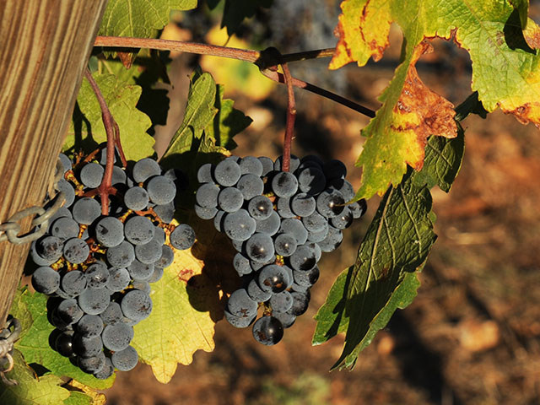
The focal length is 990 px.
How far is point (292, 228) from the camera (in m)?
0.44
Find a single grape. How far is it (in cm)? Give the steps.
Pixel: (267, 331)
Opposite edges: (253, 327), (283, 333)
Span in pixels = √((283 - 253)² + (333 - 327)²) = 31 px
True span ≈ 1.4 cm
Depth = focal length × true span / span in pixels = 990 × 1.4 / 31 = 44.7 cm
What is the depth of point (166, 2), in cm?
46.9
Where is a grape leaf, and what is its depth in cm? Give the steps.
Pixel: (389, 255)
Opposite edges: (335, 366), (460, 130)
Span in pixels = √((460 - 335)² + (366 - 130)²) = 267 px
True span ≈ 12.3 cm
Depth = focal length × true span / span in pixels = 990 × 12.3 / 267 = 45.6 cm
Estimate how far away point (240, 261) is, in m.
0.44
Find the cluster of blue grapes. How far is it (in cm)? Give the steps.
Pixel: (106, 259)
Opposite edges: (81, 369), (135, 163)
Span in pixels = √((135 - 81)² + (369 - 163)²) = 213 px
True span ≈ 9.2 cm
Depth = focal length × true span / span in pixels = 990 × 9.2 / 213 = 42.8 cm
